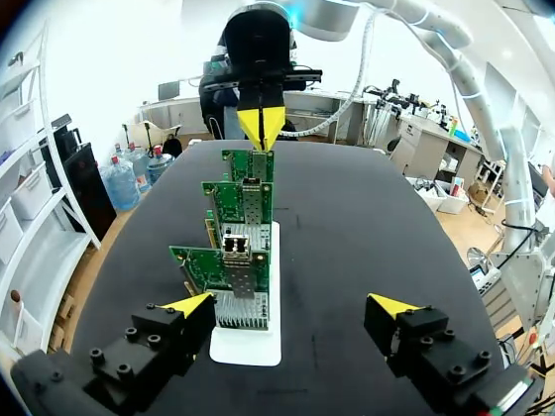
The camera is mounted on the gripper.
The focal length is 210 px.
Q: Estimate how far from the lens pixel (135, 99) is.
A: From the lens, pixel (135, 99) is about 195.0 cm away.
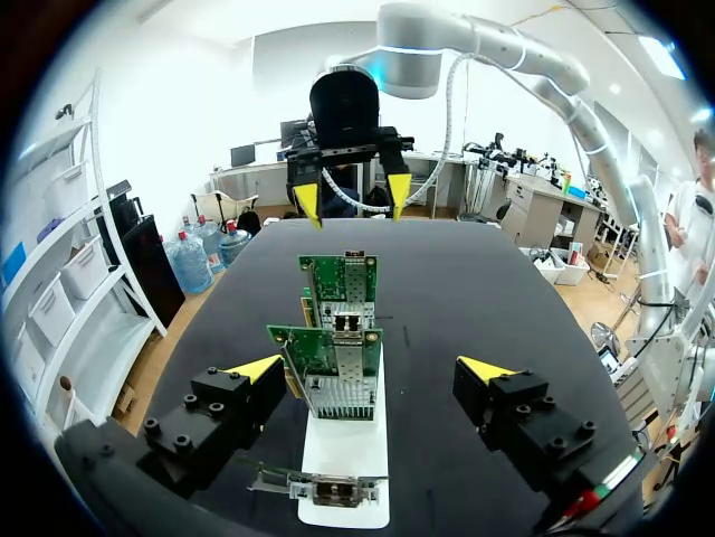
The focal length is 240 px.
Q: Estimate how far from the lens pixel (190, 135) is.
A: From the lens, pixel (190, 135) is about 160.1 cm away.
